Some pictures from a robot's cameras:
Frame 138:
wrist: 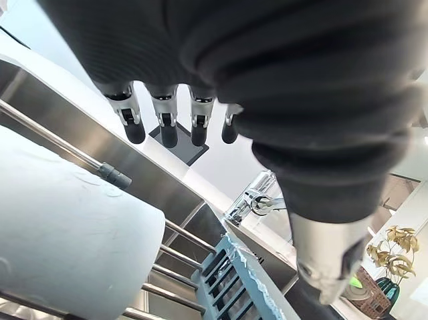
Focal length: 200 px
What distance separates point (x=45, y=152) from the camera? 7.6cm.
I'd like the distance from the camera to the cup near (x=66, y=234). 6.7cm.
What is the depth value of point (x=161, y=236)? 9.3cm.
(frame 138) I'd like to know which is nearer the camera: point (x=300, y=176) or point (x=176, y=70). Point (x=300, y=176).
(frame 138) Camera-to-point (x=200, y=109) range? 17.4cm.
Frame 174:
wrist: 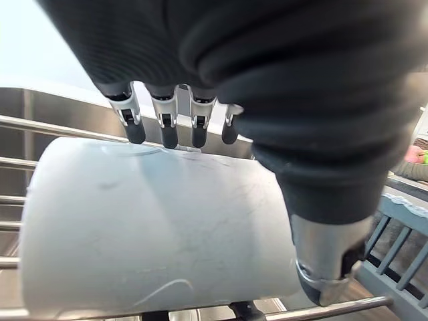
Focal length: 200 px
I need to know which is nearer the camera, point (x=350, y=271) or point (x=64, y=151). Point (x=350, y=271).
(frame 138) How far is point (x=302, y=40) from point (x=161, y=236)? 9.0cm.
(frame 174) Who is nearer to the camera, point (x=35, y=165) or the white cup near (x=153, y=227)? The white cup near (x=153, y=227).
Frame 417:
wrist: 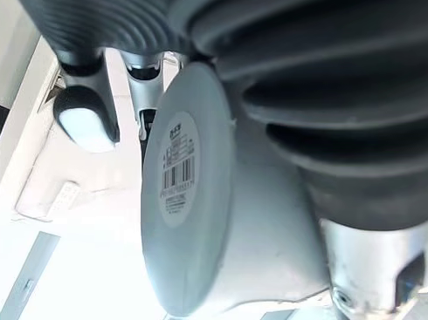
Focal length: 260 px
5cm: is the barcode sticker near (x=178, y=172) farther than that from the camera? Yes.
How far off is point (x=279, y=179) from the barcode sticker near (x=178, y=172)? 3.9cm.
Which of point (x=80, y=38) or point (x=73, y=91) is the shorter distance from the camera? Point (x=80, y=38).
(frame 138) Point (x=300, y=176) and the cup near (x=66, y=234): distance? 7.9cm.
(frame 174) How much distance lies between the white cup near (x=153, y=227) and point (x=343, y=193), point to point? 7.9cm.
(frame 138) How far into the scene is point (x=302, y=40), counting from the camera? 4.4cm.
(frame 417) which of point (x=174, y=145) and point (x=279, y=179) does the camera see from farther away Point (x=174, y=145).
